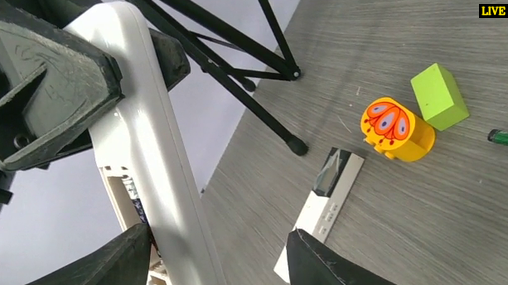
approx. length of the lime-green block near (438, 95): 5.5 cm.
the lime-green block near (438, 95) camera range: 29.3 cm.
